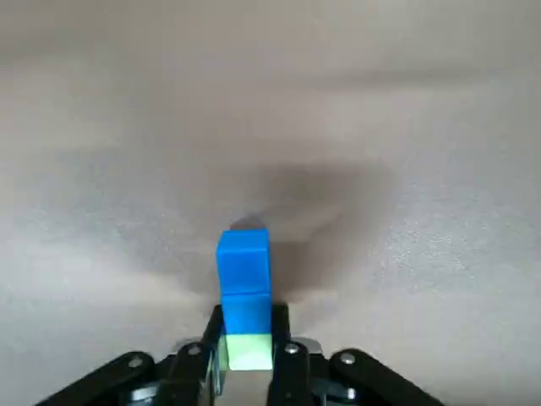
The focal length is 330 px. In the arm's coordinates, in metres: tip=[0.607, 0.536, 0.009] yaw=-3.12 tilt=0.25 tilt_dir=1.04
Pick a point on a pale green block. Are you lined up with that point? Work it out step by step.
Pale green block: pixel (250, 351)
Spot straight below the gripper: (253, 319)
Offset right in the image ≈ 0.004 m
Offset up in the image ≈ 0.003 m
Image right, in the arm's axes = (cos(yaw), sin(yaw)) = (cos(-3.12), sin(-3.12)) = (-1.000, -0.022)
Image up, in the arm's axes = (-sin(yaw), cos(yaw)) = (0.022, -1.000)
Move = offset right · image right + offset up · image up = 0.004 · (-1.000, -0.022) + 0.003 · (0.022, -1.000) = (-0.004, -0.003) m
Goal = tip + move = (0.607, 0.536) + (-0.004, -0.003) = (0.603, 0.533) m
Distance to move = √((-0.004)² + (-0.003)²) = 0.005 m
Lined up (within 0.02 m)? 0.005 < 0.02, so yes
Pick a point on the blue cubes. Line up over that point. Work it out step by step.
Blue cubes: pixel (245, 271)
Spot straight below the gripper: (253, 319)
Offset right in the image ≈ 0.003 m
Offset up in the image ≈ 0.039 m
Image right, in the arm's axes = (cos(yaw), sin(yaw)) = (cos(-3.12), sin(-3.12)) = (-1.000, -0.022)
Image up, in the arm's axes = (-sin(yaw), cos(yaw)) = (0.022, -1.000)
Move = offset right · image right + offset up · image up = 0.003 · (-1.000, -0.022) + 0.039 · (0.022, -1.000) = (-0.002, -0.039) m
Goal = tip + move = (0.607, 0.536) + (-0.002, -0.039) = (0.605, 0.497) m
Distance to move = √((-0.002)² + (-0.039)²) = 0.039 m
Lined up before the move (within 0.02 m)? 0.039 ≥ 0.02, so no
